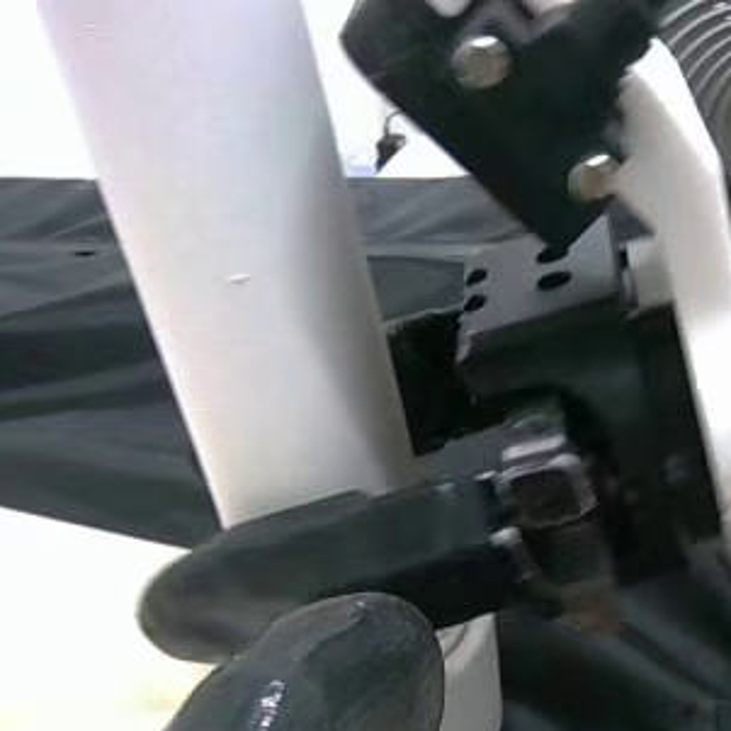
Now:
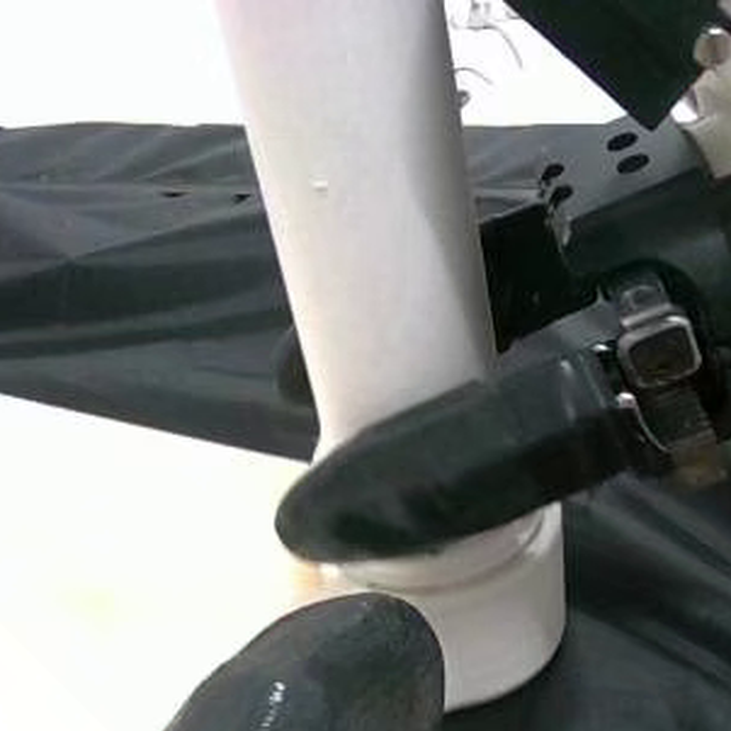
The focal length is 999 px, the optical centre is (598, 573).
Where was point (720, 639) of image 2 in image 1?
[641, 727]
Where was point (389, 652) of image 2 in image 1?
on the gripper
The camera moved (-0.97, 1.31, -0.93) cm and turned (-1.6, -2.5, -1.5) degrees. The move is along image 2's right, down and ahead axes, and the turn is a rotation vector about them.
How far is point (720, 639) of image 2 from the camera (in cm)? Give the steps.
Same point in image 1: (641, 727)
Lens distortion: small
Corrected for the turn = (641, 727) rotated by (1.6, 2.5, 1.5) degrees = (681, 701)
Parallax in y = 701 - 639 = 62 px
Pixels from centre = 701 - 573 = 128 px
Depth = (focal length * move down - pixels from centre * move ahead) / parallax = (999 * 1.31 - 128 * (-0.93)) / 62 = (1308.69 - (-119.04)) / 62 = 1427.73 / 62 = 23.0 cm
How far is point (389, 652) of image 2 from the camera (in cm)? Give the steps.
Same point in image 1: it moves with the camera, so can't triangulate
Depth by eye ~ 9.0 cm
